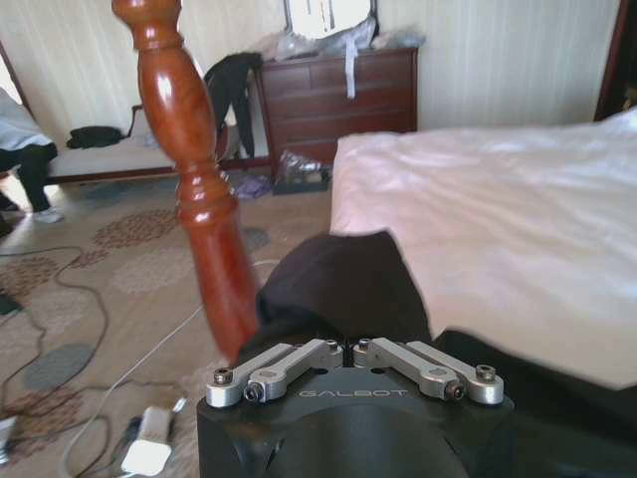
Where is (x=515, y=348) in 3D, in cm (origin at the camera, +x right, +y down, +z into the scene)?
(26.4, 14.0, 52.9)

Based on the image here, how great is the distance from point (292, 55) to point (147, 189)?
1.641 meters

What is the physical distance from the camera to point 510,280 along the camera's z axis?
2.125 ft

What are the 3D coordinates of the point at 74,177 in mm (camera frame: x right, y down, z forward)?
(-1894, -515, 2995)

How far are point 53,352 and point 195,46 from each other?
2.614m

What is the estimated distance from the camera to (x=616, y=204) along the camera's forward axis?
0.866 metres

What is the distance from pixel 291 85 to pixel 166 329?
200.4 cm

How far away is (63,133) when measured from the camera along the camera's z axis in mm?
3579

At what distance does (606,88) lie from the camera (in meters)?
3.137

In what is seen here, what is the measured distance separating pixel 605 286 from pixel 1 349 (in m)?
2.102

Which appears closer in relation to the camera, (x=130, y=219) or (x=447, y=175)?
(x=447, y=175)

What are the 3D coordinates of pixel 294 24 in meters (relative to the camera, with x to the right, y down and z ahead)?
(-0.205, -1.721, 3.047)

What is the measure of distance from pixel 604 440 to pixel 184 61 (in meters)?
0.543

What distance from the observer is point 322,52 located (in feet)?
9.189

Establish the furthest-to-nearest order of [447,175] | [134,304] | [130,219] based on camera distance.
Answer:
[130,219]
[134,304]
[447,175]

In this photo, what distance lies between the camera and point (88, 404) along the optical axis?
132.9cm

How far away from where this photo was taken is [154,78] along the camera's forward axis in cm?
43.7

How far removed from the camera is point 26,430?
126.1 cm

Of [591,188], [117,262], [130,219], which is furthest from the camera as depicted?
[130,219]

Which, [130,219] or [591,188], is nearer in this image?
[591,188]

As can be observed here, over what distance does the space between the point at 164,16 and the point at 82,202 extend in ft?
10.951

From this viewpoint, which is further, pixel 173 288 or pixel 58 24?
pixel 58 24

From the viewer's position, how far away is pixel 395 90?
2849mm
